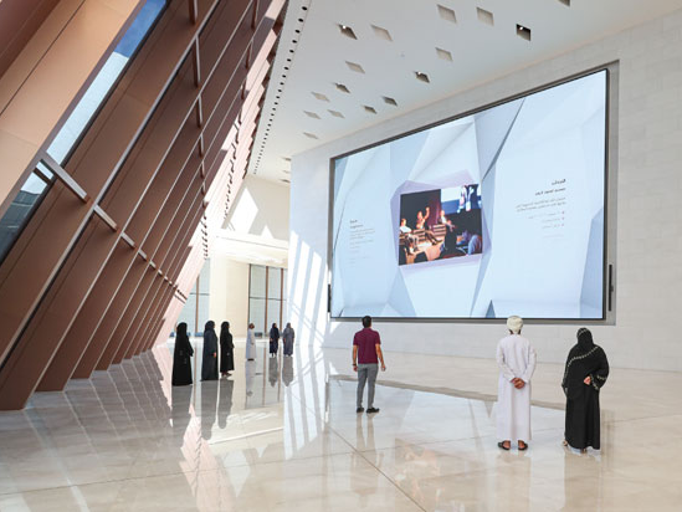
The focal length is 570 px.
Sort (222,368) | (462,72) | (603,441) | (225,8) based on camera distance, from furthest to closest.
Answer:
(462,72) → (222,368) → (225,8) → (603,441)

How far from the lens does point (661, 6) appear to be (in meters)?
15.6

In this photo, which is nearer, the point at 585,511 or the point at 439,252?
the point at 585,511

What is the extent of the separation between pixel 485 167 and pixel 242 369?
11.5 metres

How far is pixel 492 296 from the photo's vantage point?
1990cm

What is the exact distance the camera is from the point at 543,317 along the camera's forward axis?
18.1 metres

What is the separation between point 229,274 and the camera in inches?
1747

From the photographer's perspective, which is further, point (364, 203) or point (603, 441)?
point (364, 203)

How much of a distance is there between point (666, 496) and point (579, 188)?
15.0 meters

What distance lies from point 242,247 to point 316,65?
1821 cm

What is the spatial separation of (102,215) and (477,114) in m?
16.9

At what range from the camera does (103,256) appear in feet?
26.4

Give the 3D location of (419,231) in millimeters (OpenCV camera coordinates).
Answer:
(3200, -990, 23106)

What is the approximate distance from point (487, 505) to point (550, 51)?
1780cm

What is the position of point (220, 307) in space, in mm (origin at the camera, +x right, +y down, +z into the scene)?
(-9226, 3947, 43292)

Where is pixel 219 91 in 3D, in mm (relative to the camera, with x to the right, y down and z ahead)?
(-2291, -3098, 10643)

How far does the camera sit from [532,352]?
595 cm

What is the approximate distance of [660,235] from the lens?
15475 millimetres

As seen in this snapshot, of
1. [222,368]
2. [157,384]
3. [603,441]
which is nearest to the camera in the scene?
[603,441]

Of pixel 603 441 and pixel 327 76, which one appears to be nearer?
pixel 603 441

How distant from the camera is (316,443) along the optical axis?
19.0 ft

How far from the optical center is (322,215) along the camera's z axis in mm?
28845

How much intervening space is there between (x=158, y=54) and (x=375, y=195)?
61.4 feet
